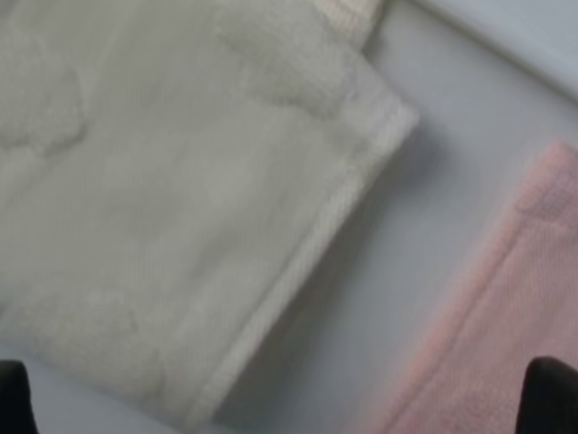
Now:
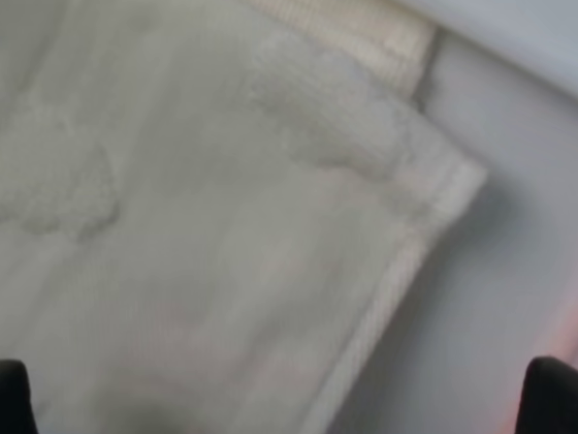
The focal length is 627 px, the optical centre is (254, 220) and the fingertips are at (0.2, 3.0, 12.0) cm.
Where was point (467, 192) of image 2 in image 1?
[401, 131]
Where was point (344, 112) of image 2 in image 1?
[299, 50]
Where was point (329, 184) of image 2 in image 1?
[281, 119]
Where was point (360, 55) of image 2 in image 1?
[318, 4]
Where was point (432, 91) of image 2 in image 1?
[381, 49]
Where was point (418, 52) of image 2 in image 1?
[369, 9]
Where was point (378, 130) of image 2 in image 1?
[328, 69]
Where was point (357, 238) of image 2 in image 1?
[302, 170]
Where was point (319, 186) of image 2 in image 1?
[272, 120]
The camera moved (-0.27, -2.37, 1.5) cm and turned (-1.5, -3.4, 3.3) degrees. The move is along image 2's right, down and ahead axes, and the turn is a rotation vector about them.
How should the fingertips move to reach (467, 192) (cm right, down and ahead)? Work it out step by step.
Match in image 1: (401, 131)
Lens distortion: small
Corrected for the turn = (401, 131) rotated by (1.5, 3.4, -3.3) degrees = (436, 103)
Shift in y = 103 - 192 = -89 px
Pixels from centre = 103 - 220 = -117 px
Depth = (focal length * move down - pixels from centre * move ahead) / shift = (627 * (-2.37) - (-117) * 1.5) / (-89) = (-1485.99 - (-175.5)) / (-89) = -1310.49 / (-89) = 14.7 cm
Right of the camera = (x - centre x) * depth / focal length = (467 - 254) * 14.7 / 627 = 5.0 cm
Down from the camera = (y - centre y) * depth / focal length = (192 - 220) * 14.7 / 627 = -0.7 cm
From the fingertips = (right, down, depth) - fingertips = (5.0, -0.7, 14.7) - (0.2, 3.0, 12.0) = (4.8, -3.7, 2.7) cm
Would closing now pinch that exact spot? no
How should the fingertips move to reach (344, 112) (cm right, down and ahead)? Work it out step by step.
Match in image 1: (299, 50)
Lens distortion: small
Corrected for the turn = (299, 50) rotated by (1.5, 3.4, -3.3) degrees = (327, 28)
Shift in y = 28 - 112 = -84 px
Pixels from centre = 28 - 220 = -192 px
Depth = (focal length * move down - pixels from centre * move ahead) / shift = (627 * (-2.37) - (-192) * 1.5) / (-84) = (-1485.99 - (-288)) / (-84) = -1197.99 / (-84) = 14.3 cm
Right of the camera = (x - centre x) * depth / focal length = (344 - 254) * 14.3 / 627 = 2.1 cm
Down from the camera = (y - centre y) * depth / focal length = (112 - 220) * 14.3 / 627 = -2.5 cm
From the fingertips = (right, down, depth) - fingertips = (2.1, -2.5, 14.3) - (0.2, 3.0, 12.0) = (1.9, -5.5, 2.3) cm
Would closing now pinch that exact spot? no
